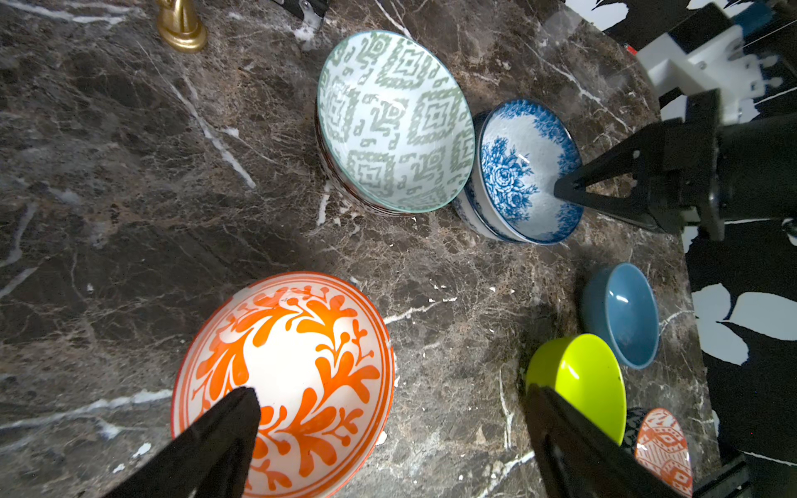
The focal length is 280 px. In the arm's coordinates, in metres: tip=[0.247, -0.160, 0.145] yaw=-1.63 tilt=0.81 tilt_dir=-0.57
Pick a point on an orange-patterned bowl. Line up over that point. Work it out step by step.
Orange-patterned bowl: pixel (297, 339)
Where the gripper would land: (316, 351)
Error right in the picture ≈ -0.013 m
Error up in the picture ≈ 0.008 m
Picture right, in the arm's axes = (cos(yaw), sin(yaw)) = (cos(-1.63), sin(-1.63)) = (-0.059, -0.998)
Picture up, in the arm's axes = (-sin(yaw), cos(yaw)) = (0.998, -0.059)
Move = error right * picture right + error up * picture up = -0.013 * (-0.059, -0.998) + 0.008 * (0.998, -0.059) = (0.009, 0.013) m
Target = tip + move = (0.247, -0.160) + (0.009, 0.013) = (0.256, -0.147) m
Length of the move = sqrt(0.009^2 + 0.013^2) = 0.016 m
Already lined up (within 0.02 m)? 0.016 < 0.02, so yes
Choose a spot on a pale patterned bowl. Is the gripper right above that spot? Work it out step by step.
Pale patterned bowl: pixel (394, 113)
Where the gripper would land: (316, 351)
Error right in the picture ≈ 0.048 m
Error up in the picture ≈ 0.175 m
Picture right, in the arm's axes = (cos(yaw), sin(yaw)) = (cos(-1.63), sin(-1.63)) = (-0.059, -0.998)
Picture up, in the arm's axes = (-sin(yaw), cos(yaw)) = (0.998, -0.059)
Move = error right * picture right + error up * picture up = 0.048 * (-0.059, -0.998) + 0.175 * (0.998, -0.059) = (0.172, -0.058) m
Target = tip + move = (0.247, -0.160) + (0.172, -0.058) = (0.419, -0.218) m
Length of the move = sqrt(0.172^2 + (-0.058)^2) = 0.182 m
Lined up (within 0.02 m)? 0.182 >= 0.02, so no
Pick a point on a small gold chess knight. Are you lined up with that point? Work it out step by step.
Small gold chess knight: pixel (184, 32)
Where the gripper would land: (316, 351)
Error right in the picture ≈ -0.101 m
Error up in the picture ≈ 0.201 m
Picture right, in the arm's axes = (cos(yaw), sin(yaw)) = (cos(-1.63), sin(-1.63)) = (-0.059, -0.998)
Picture up, in the arm's axes = (-sin(yaw), cos(yaw)) = (0.998, -0.059)
Move = error right * picture right + error up * picture up = -0.101 * (-0.059, -0.998) + 0.201 * (0.998, -0.059) = (0.207, 0.089) m
Target = tip + move = (0.247, -0.160) + (0.207, 0.089) = (0.454, -0.071) m
Length of the move = sqrt(0.207^2 + 0.089^2) = 0.225 m
Lined up (within 0.02 m)? 0.225 >= 0.02, so no
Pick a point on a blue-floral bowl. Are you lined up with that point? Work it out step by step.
Blue-floral bowl: pixel (527, 149)
Where the gripper would land: (316, 351)
Error right in the picture ≈ 0.181 m
Error up in the picture ≈ 0.168 m
Picture right, in the arm's axes = (cos(yaw), sin(yaw)) = (cos(-1.63), sin(-1.63)) = (-0.059, -0.998)
Picture up, in the arm's axes = (-sin(yaw), cos(yaw)) = (0.998, -0.059)
Move = error right * picture right + error up * picture up = 0.181 * (-0.059, -0.998) + 0.168 * (0.998, -0.059) = (0.157, -0.191) m
Target = tip + move = (0.247, -0.160) + (0.157, -0.191) = (0.404, -0.351) m
Length of the move = sqrt(0.157^2 + (-0.191)^2) = 0.247 m
Lined up (within 0.02 m)? 0.247 >= 0.02, so no
